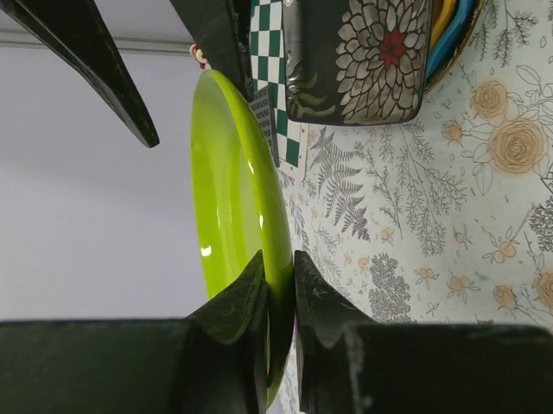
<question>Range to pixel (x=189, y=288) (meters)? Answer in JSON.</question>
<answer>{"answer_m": 0.731}</answer>
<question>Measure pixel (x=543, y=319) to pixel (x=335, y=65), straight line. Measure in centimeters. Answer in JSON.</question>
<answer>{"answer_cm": 26.8}</answer>
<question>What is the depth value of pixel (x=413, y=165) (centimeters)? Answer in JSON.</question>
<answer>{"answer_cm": 34.9}</answer>
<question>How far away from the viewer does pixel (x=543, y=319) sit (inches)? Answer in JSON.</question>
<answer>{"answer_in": 10.2}</answer>
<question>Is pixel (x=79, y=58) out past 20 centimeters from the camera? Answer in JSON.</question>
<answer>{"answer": false}</answer>
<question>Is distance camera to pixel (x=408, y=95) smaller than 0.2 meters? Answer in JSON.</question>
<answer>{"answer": false}</answer>
